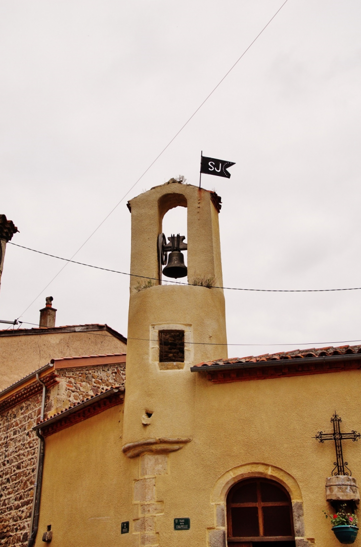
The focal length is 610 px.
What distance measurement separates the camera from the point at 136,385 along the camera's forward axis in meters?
10.8

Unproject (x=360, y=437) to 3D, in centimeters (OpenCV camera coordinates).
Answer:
(266, 243, 908)

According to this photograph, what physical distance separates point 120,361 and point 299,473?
8342 millimetres

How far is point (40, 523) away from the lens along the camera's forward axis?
41.6ft

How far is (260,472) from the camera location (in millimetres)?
9500

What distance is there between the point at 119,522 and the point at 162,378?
8.17 ft

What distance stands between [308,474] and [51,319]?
42.4 ft

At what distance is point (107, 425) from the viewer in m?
11.6

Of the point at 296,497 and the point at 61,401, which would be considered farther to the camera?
the point at 61,401

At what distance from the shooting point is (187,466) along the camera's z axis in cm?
992

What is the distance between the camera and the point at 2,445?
51.7 ft

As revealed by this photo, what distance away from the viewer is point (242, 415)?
32.7 feet

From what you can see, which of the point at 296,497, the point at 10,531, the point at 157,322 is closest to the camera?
the point at 296,497

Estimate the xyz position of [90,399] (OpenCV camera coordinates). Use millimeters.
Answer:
(-1730, 2418, 11742)

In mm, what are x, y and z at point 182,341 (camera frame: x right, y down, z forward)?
(31, 1229, 11109)

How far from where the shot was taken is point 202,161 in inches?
489

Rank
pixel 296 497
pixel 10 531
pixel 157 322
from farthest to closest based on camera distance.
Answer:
pixel 10 531 → pixel 157 322 → pixel 296 497

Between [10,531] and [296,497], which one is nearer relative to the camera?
[296,497]

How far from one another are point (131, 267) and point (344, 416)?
197 inches

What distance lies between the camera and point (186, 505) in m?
9.65

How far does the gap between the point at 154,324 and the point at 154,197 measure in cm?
287

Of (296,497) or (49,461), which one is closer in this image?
(296,497)

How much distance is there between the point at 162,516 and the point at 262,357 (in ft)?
9.75
